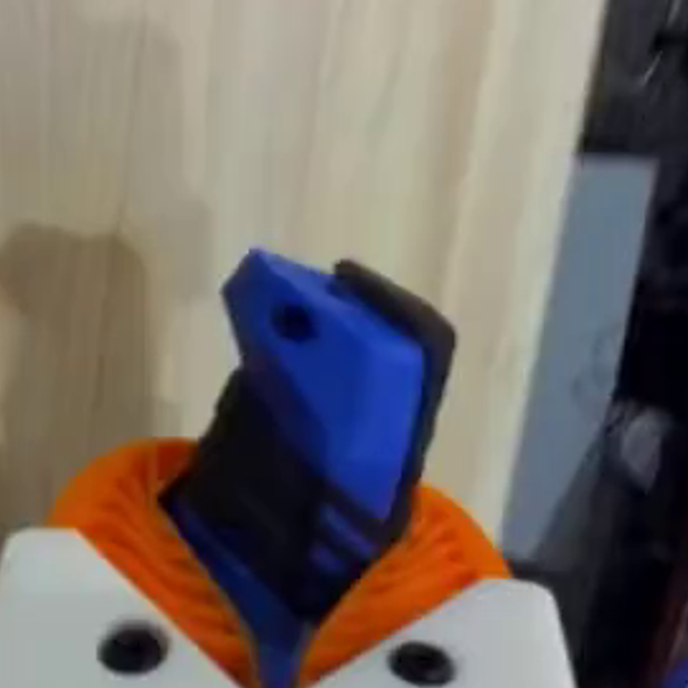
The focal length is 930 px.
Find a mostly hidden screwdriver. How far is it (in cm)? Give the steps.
Pixel: (316, 445)
Opposite edges: (189, 465), (406, 530)
Size in the image = sqrt((406 - 189)**2 + (530 - 465)**2) = 227 px
True size ~ 4.2 cm
Distance from the camera = focal length * true size / size in the image = 930 * 4.2 / 227 = 17.2 cm
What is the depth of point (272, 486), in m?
0.165
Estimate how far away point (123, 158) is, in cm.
23.9
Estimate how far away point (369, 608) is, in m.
0.159
